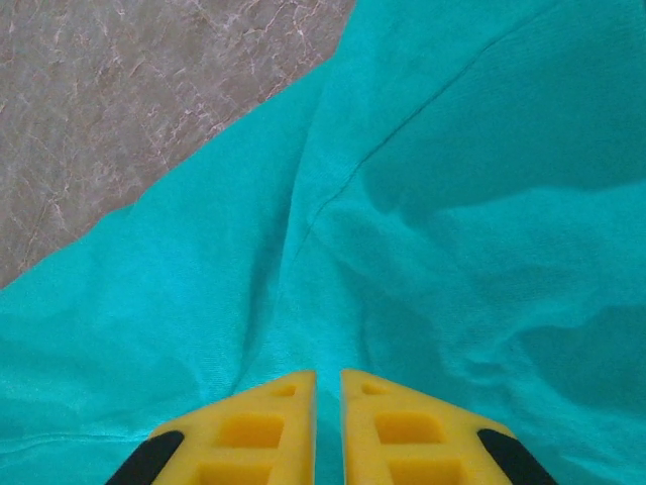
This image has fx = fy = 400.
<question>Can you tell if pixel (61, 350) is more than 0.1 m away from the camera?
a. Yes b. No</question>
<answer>a</answer>
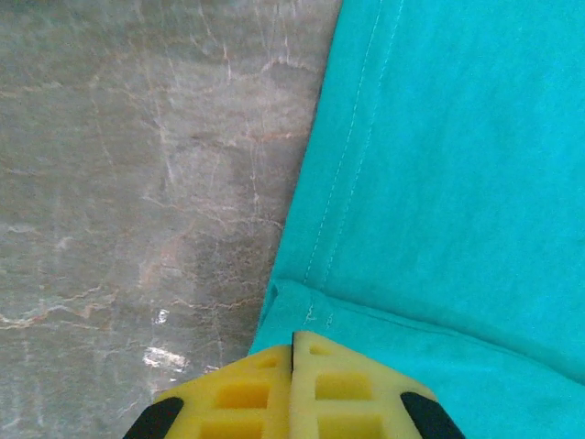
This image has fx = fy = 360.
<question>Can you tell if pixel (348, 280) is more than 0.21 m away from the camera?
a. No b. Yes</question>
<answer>a</answer>
